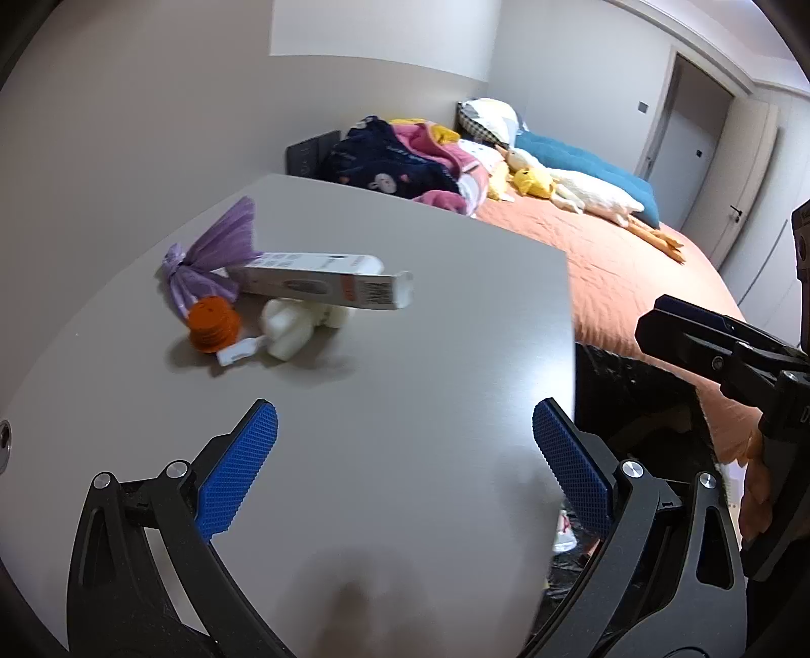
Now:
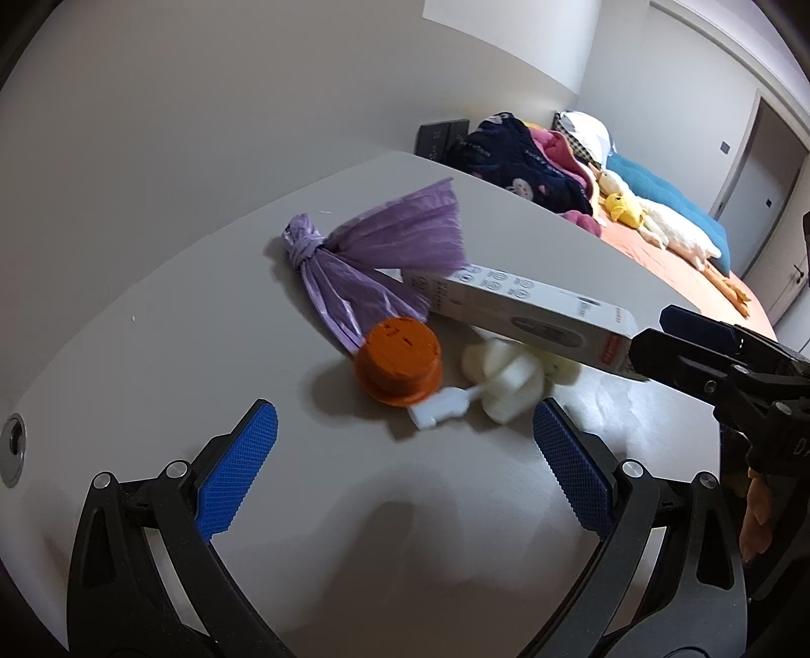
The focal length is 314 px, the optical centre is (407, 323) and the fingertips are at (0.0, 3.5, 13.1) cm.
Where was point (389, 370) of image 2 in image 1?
[197, 328]
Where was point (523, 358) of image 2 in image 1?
[289, 309]
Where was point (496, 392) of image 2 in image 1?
[271, 336]
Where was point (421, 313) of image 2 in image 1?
[234, 293]
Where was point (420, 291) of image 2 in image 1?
[235, 280]
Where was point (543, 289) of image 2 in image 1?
[307, 256]
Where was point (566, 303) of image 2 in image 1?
[317, 262]
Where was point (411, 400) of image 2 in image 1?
[218, 348]
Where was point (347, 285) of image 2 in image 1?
[193, 285]
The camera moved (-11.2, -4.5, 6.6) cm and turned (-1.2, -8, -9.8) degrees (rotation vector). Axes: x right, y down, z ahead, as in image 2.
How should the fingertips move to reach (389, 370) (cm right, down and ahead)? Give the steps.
In image 1: (197, 328)
Lens distortion: too large to triangulate
Depth by eye ≈ 13.9 cm
Right of the camera = (x - centre x) · depth / focal length = (389 - 407) · 13.9 / 314 = -0.8 cm
Down from the camera = (y - centre y) · depth / focal length = (370 - 323) · 13.9 / 314 = 2.1 cm
Offset = (right, down, depth) - fingertips = (-0.8, 2.1, 13.9) - (0.0, 3.5, 13.1) = (-0.8, -1.4, 0.8) cm
Between the fingers? maybe
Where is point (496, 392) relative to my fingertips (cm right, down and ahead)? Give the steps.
In image 1: (271, 336)
Lens distortion: too large to triangulate
Depth by eye ≈ 15.3 cm
Right of the camera ≈ 4.6 cm
Down from the camera ≈ 3.5 cm
Offset = (right, down, depth) - fingertips = (4.6, 3.5, 15.3) - (0.0, 3.5, 13.1) = (4.6, 0.0, 2.2) cm
Between the fingers? no
